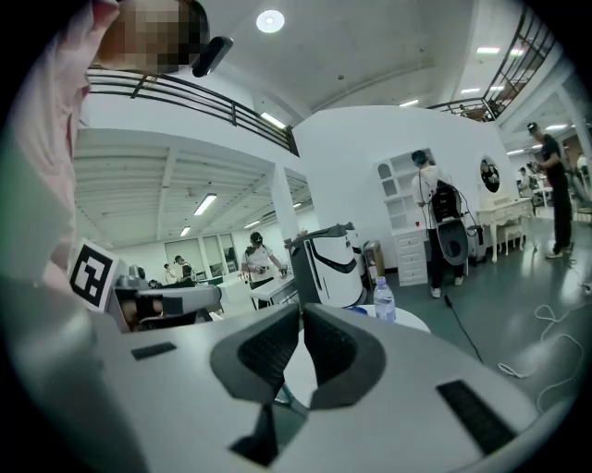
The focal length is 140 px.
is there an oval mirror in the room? yes, there's an oval mirror with a dark frame above the white dressing table.
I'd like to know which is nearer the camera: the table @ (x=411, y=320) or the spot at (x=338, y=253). table @ (x=411, y=320)
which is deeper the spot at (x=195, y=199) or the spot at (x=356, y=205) spot at (x=195, y=199)
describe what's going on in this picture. a fisheye view from a gripper shows a bright indoor space with white furniture, a plastic bottle, and several people standing or working around the room.
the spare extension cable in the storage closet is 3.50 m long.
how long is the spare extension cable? 3.50 m
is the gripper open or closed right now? slightly open
